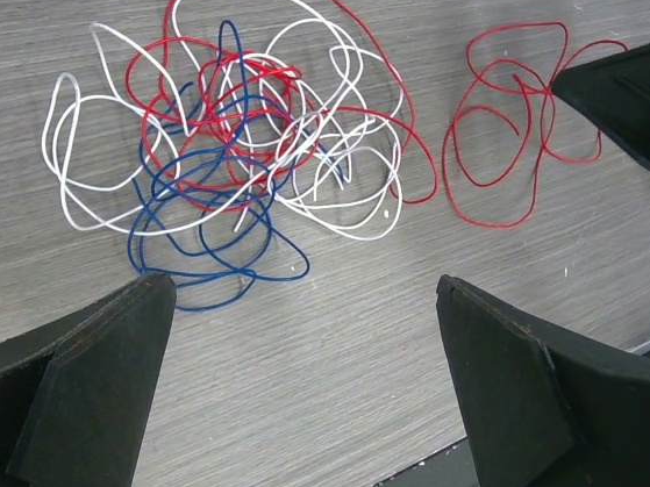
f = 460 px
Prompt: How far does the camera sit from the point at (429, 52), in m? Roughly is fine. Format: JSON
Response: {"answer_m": 0.34}

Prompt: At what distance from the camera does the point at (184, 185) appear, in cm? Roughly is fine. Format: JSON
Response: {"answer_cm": 28}

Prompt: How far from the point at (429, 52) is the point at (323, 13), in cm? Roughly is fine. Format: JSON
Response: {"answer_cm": 9}

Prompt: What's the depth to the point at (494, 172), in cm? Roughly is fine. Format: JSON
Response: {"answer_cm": 37}

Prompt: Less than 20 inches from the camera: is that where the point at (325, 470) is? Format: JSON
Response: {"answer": true}

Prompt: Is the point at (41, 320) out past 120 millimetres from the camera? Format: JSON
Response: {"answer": true}

